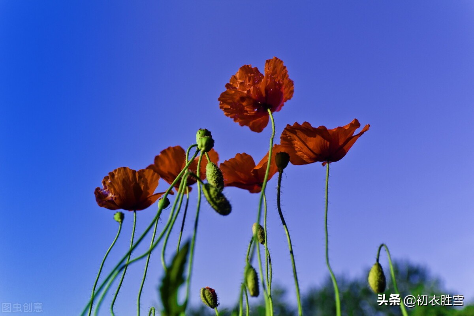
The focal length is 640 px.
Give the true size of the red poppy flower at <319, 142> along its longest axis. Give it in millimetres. Roughly 74 millimetres at its longest.
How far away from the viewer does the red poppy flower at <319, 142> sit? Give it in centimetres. Roughly 53.2 centimetres.
